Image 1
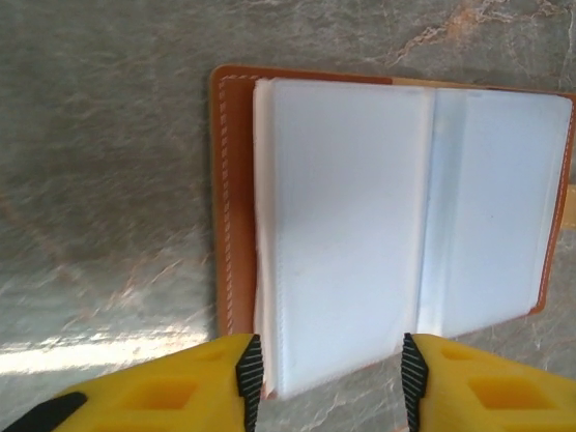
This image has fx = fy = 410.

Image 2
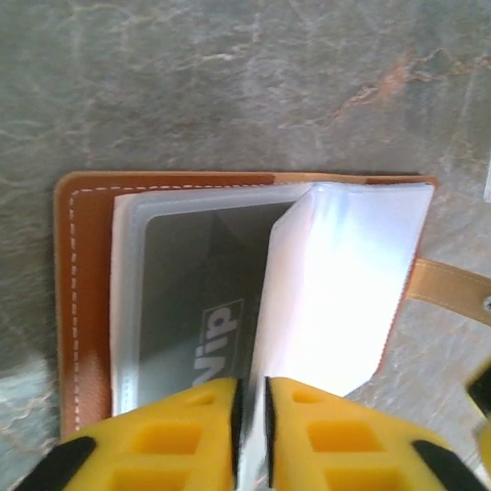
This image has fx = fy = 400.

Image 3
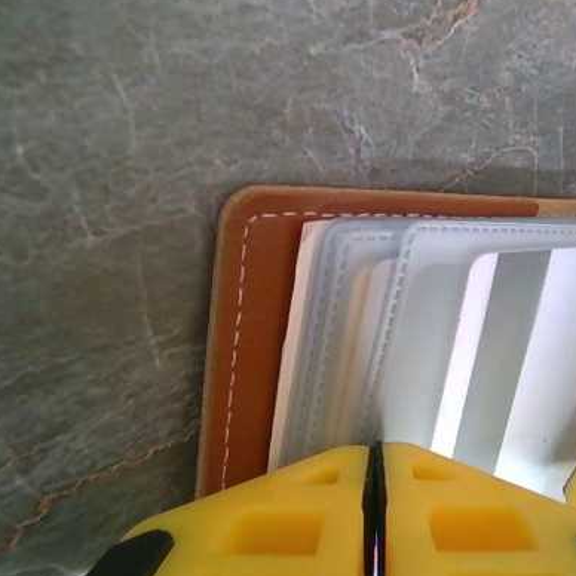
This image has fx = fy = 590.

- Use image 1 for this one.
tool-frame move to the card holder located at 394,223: right 2.1 cm, then up 0.5 cm, then forward 5.4 cm
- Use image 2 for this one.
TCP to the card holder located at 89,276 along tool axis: 0.7 cm
